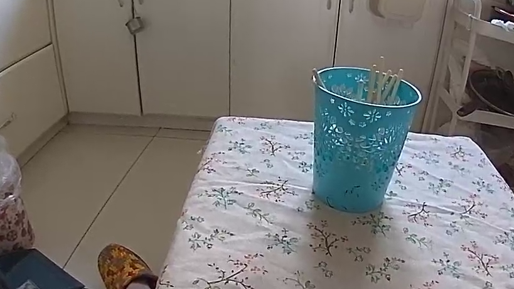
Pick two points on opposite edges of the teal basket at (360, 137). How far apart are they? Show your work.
True span ≈ 11.0 cm
Edge pixels: (314, 127), (400, 154)
Span in the image = √((400 - 314)² + (154 - 127)²) = 90 px
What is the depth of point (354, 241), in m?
0.455
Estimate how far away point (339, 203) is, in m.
0.495
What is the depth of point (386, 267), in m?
0.421
